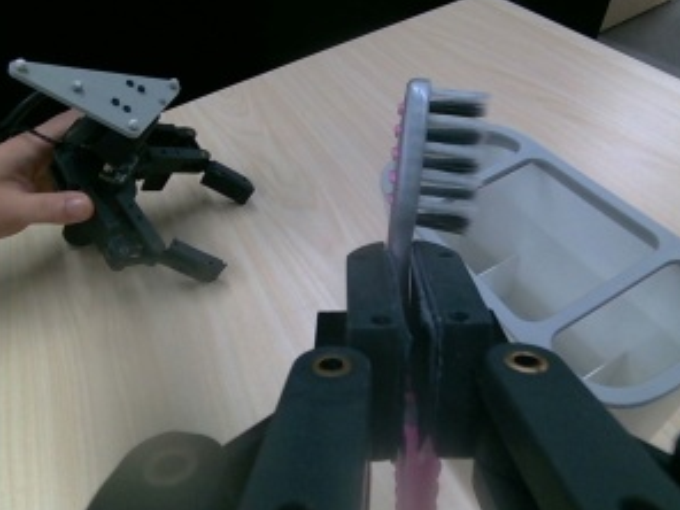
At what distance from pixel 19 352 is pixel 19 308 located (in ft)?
0.145

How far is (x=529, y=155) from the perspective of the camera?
0.763 ft

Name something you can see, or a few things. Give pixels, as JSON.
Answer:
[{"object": "pink handle", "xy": [416, 488]}]

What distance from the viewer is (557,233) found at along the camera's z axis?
0.812 ft

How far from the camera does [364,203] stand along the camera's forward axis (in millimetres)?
398

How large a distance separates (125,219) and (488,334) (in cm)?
30.8

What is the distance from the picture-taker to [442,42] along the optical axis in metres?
0.554

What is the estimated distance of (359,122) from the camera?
0.475 m

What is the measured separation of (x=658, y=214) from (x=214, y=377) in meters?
0.319

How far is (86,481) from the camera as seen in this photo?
0.280 metres

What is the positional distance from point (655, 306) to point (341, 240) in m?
0.218

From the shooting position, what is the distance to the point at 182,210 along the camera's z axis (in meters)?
0.433

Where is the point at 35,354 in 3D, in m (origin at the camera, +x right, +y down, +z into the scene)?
(-0.209, 0.069, 0.349)

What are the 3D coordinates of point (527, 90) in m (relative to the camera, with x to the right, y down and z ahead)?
(0.177, -0.155, 0.464)

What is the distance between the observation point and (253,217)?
0.411m

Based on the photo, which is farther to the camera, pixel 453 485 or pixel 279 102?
pixel 279 102

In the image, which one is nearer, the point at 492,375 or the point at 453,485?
the point at 492,375

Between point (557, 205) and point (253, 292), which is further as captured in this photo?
point (253, 292)
